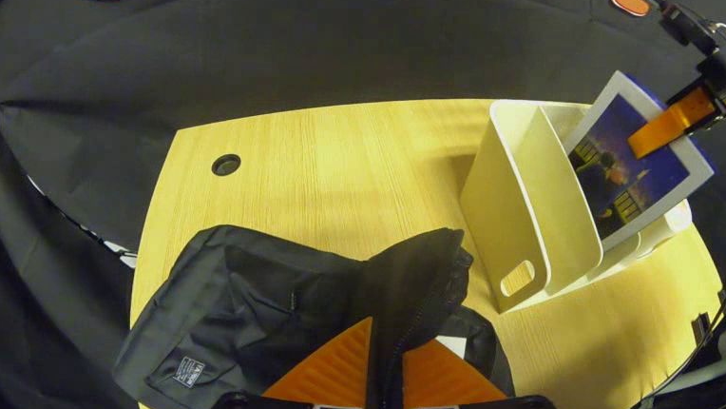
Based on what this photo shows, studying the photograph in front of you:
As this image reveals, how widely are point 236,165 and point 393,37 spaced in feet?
1.275

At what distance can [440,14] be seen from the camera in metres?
0.408

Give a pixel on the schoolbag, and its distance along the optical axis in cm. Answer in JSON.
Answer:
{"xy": [226, 322], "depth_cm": 27.3}

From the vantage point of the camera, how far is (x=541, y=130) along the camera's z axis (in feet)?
1.176

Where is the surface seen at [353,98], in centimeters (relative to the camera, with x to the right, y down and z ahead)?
(-2.0, -24.8, 59.3)

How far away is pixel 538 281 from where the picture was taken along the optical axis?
27.4 cm

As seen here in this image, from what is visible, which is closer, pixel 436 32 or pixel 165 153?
pixel 436 32

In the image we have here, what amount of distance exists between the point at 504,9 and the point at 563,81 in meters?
0.312

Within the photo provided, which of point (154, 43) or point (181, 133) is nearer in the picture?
point (154, 43)

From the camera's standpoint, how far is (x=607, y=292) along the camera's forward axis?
1.215ft

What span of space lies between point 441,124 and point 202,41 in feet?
1.626

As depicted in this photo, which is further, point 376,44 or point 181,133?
point 181,133

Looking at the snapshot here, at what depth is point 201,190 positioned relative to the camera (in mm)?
500

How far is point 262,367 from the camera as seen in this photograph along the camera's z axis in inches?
9.73

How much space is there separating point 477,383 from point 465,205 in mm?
407

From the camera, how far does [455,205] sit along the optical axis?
18.77 inches

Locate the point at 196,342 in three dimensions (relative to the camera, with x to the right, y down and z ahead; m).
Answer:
(-0.172, 0.159, 0.247)

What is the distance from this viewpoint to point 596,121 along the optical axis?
278mm
